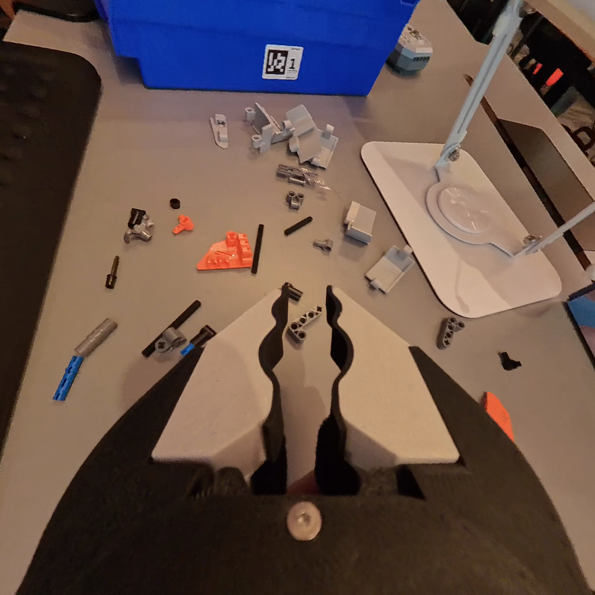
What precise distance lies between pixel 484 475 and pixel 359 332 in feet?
0.172

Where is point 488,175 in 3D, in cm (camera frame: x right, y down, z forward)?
(24.2, -15.3, 37.7)

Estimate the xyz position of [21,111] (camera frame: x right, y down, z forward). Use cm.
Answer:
(-19.2, -12.8, 22.1)

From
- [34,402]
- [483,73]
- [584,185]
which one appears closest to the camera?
[34,402]

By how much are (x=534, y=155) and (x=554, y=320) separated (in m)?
0.299

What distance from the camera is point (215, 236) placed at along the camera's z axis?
9.18 inches

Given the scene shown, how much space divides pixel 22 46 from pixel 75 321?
0.242 metres

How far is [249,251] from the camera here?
21.5 cm

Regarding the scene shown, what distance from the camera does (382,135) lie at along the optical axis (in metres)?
0.363

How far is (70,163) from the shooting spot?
222 mm

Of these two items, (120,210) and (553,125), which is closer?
(120,210)

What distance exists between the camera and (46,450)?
14.5 centimetres

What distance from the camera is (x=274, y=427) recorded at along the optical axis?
2.78 inches

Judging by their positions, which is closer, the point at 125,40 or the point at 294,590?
the point at 294,590

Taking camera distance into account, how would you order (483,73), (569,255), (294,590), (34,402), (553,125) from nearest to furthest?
1. (294,590)
2. (34,402)
3. (483,73)
4. (569,255)
5. (553,125)

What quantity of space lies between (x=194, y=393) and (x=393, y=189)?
30.0 cm

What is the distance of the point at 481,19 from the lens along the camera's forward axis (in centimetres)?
211.7

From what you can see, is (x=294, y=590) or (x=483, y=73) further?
(x=483, y=73)

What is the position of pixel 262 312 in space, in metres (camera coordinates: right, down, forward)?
(-0.013, 0.006, 0.111)

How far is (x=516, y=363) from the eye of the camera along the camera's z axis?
0.230 m

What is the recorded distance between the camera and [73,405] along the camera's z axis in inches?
6.16

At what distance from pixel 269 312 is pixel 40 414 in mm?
139

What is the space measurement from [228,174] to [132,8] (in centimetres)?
13.1
